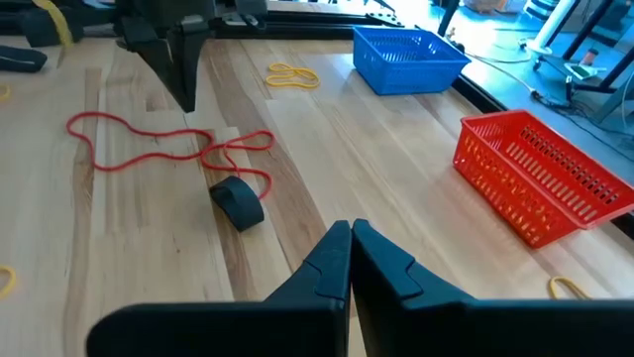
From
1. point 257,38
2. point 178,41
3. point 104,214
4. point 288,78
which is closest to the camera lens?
point 104,214

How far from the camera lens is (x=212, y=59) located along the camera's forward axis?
17.59 inches

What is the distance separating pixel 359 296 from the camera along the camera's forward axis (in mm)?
87

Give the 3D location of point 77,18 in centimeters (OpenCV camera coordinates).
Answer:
(-17.0, -11.1, 21.9)

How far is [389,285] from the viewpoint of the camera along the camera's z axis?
6.3 centimetres

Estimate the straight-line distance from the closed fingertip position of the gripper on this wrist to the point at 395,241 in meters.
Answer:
0.186

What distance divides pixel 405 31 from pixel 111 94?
428 mm

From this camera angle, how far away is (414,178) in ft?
1.141

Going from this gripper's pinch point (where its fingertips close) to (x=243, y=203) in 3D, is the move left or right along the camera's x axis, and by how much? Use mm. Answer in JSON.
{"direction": "left", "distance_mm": 73}

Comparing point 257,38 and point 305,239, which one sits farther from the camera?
point 257,38

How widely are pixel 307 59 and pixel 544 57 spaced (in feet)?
12.091

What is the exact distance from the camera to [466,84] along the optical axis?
19.82 inches

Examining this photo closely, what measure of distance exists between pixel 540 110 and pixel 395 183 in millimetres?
2864

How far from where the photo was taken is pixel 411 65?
43.2 cm

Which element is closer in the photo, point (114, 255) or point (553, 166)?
point (114, 255)

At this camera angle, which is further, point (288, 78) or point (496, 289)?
point (288, 78)

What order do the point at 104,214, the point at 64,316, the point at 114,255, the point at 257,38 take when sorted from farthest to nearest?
the point at 257,38 → the point at 104,214 → the point at 114,255 → the point at 64,316

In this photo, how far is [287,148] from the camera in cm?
34.4

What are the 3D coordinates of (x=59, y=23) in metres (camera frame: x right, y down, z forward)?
(-0.177, -0.105, 0.214)

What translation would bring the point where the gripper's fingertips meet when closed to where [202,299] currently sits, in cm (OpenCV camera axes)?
(-9.3, 6.3, 10.8)

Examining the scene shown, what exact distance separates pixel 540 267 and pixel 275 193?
253 mm

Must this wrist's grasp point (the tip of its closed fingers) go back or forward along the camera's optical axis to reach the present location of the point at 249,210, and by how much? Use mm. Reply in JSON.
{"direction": "forward", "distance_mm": 142}

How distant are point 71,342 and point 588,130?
10.651ft

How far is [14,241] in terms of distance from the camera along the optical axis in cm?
22.0

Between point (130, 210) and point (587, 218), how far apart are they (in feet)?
1.446

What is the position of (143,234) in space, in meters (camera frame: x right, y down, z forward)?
(-0.137, 0.041, 0.243)

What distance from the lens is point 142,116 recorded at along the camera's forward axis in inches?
13.23
